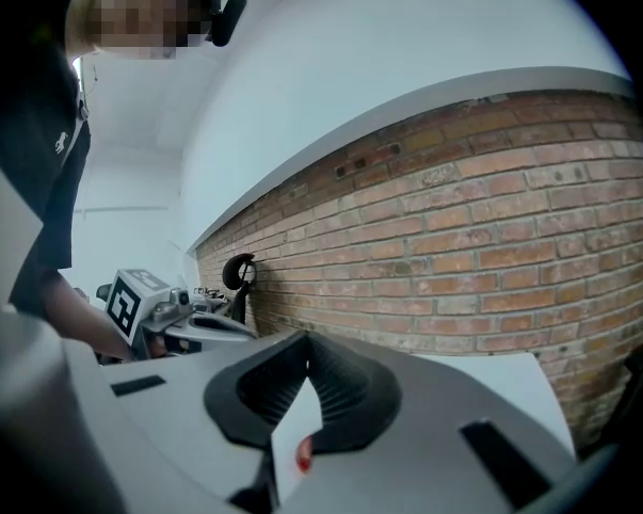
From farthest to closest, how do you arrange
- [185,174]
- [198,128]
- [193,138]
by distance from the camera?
1. [185,174]
2. [193,138]
3. [198,128]

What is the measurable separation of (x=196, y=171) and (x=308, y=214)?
1398 mm

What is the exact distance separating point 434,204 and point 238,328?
1.645 feet

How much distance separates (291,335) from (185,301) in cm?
18.8

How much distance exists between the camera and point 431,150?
0.343 m

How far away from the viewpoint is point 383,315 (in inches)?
18.96

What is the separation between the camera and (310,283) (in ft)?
2.134

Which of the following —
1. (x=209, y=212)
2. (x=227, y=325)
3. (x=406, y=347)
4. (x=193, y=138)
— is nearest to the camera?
(x=227, y=325)

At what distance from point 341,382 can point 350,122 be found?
492 mm

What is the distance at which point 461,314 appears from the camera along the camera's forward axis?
0.345m

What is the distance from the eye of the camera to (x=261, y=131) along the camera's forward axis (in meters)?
0.536

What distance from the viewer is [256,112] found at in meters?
0.552

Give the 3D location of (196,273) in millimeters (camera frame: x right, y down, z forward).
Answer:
(-1696, 230, 1859)

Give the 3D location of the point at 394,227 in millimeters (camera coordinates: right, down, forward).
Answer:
(208, -84, 439)

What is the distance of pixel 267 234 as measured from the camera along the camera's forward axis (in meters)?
0.794

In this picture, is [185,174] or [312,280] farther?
[185,174]

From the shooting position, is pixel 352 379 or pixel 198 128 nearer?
pixel 352 379

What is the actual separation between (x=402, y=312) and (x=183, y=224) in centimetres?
240.6

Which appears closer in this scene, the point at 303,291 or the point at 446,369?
the point at 446,369

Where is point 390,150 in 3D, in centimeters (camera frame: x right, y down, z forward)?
(20.7, -31.3, 40.7)

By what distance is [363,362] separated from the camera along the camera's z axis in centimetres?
7.2

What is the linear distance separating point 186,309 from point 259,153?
0.621m

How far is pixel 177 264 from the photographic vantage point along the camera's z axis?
5.639 ft
